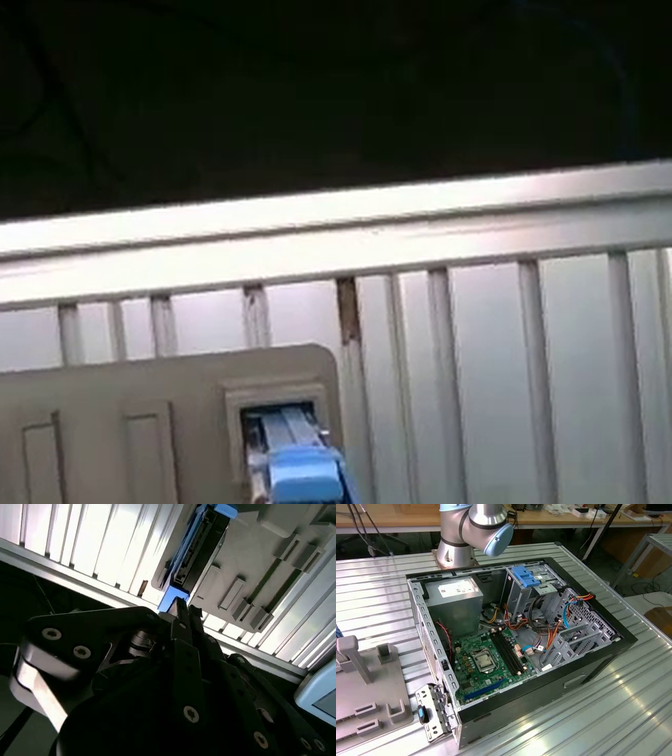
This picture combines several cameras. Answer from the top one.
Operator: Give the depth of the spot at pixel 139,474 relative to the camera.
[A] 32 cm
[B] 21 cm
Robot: A
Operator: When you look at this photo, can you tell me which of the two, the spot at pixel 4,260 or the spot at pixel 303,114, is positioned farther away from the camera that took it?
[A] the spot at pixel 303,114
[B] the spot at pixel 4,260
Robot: A
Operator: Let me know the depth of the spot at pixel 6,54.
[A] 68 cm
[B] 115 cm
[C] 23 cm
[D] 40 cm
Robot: B
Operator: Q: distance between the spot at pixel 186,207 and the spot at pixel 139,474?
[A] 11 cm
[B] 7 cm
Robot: A
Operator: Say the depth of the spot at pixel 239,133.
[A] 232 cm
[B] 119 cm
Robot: B
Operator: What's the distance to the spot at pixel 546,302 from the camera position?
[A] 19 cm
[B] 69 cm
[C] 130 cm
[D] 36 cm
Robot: D
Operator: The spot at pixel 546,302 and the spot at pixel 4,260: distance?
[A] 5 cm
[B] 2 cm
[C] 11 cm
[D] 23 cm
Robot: D
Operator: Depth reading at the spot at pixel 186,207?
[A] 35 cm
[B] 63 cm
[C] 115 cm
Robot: A
